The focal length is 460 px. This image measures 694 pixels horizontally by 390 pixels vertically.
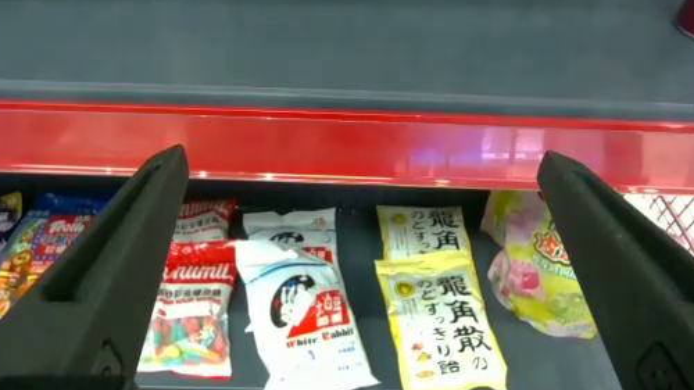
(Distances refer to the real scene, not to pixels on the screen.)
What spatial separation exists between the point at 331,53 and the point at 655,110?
15.6cm

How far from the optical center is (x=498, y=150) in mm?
214

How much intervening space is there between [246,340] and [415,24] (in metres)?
0.380

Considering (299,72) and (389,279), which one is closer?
(299,72)

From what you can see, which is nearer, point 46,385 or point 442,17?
point 46,385

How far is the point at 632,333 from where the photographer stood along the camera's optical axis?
9.1 cm

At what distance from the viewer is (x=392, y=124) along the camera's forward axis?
20.9 centimetres

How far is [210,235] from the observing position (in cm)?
57.0

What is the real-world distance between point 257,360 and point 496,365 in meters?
0.250

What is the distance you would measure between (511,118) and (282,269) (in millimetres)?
340

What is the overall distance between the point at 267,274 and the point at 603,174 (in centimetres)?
35.5

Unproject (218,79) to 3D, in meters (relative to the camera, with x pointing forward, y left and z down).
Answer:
(0.217, 0.062, -0.055)

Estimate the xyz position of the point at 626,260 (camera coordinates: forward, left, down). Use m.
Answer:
(0.093, -0.055, 0.013)

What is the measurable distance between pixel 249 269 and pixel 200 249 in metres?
0.086

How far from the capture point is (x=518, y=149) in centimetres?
21.4

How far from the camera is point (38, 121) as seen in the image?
0.211 meters

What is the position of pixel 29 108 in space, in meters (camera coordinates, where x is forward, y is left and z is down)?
(0.209, 0.150, -0.041)

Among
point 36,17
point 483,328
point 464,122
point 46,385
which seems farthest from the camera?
point 483,328

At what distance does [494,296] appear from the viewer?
1.816 ft

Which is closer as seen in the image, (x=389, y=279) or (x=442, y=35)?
(x=442, y=35)

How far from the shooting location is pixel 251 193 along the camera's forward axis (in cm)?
61.3

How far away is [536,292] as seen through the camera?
0.501 metres

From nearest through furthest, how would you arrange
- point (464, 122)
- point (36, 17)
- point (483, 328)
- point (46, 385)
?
point (46, 385), point (464, 122), point (36, 17), point (483, 328)
